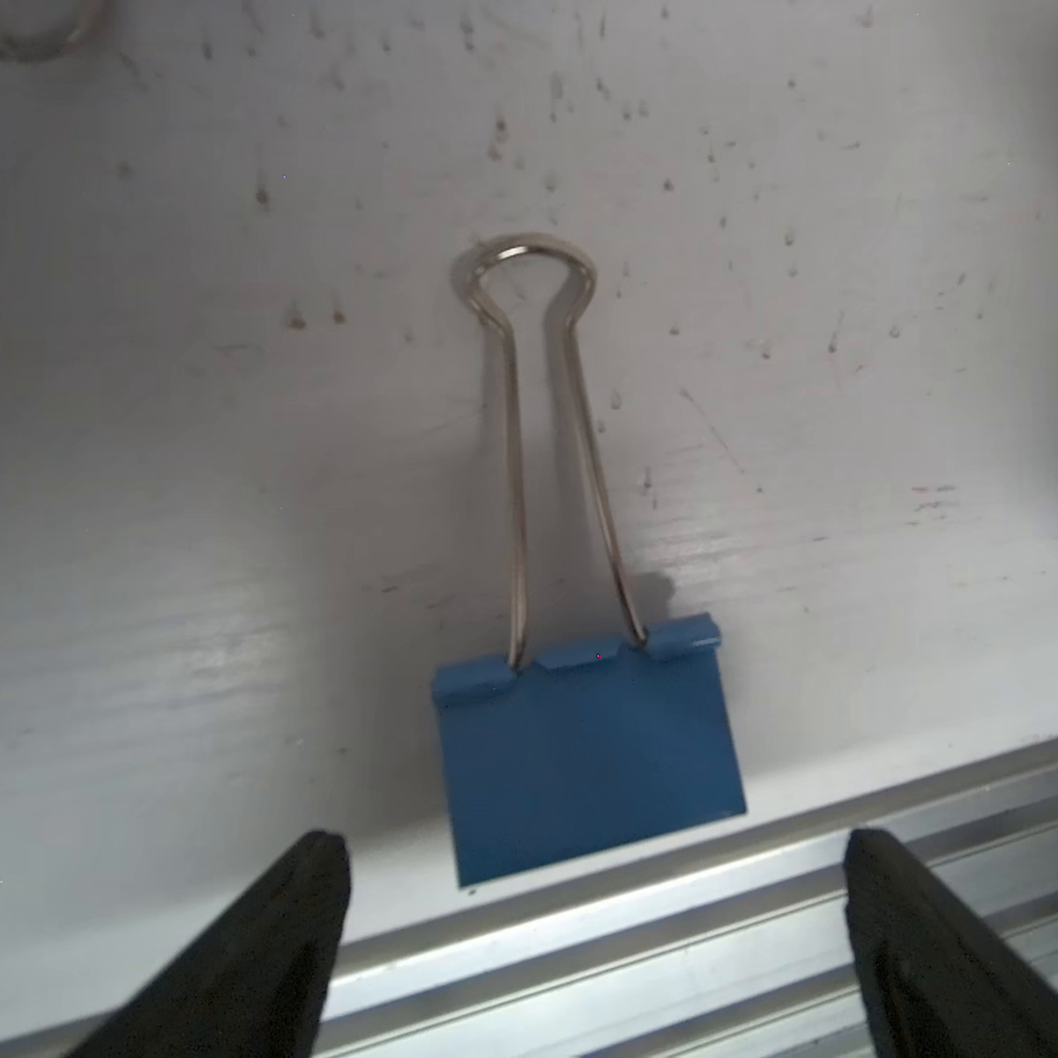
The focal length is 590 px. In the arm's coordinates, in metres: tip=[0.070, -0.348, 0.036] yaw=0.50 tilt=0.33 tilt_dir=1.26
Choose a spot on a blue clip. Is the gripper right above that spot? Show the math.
Blue clip: pixel (588, 760)
Where the gripper would land: (587, 818)
Error right in the picture ≈ 0.000 m
Error up in the picture ≈ 0.009 m
Picture right, in the arm's axes = (cos(yaw), sin(yaw)) = (cos(0.50), sin(0.50)) = (0.878, 0.479)
Picture up, in the arm's axes = (-sin(yaw), cos(yaw)) = (-0.479, 0.878)
Move = error right · picture right + error up · picture up = 0.000 · (0.878, 0.479) + 0.009 · (-0.479, 0.878) = (-0.004, 0.008) m
Goal = tip + move = (0.070, -0.348) + (-0.004, 0.008) = (0.066, -0.340) m
Length of the move = √((-0.004)² + 0.008²) = 0.009 m
Lined up (within 0.02 m)? 0.009 < 0.02, so yes
